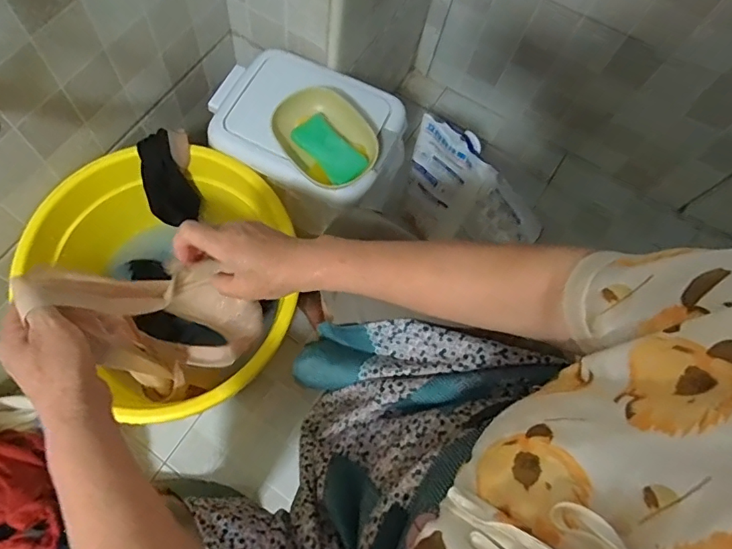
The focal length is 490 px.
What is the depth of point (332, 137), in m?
0.645
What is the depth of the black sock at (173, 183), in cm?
73.4
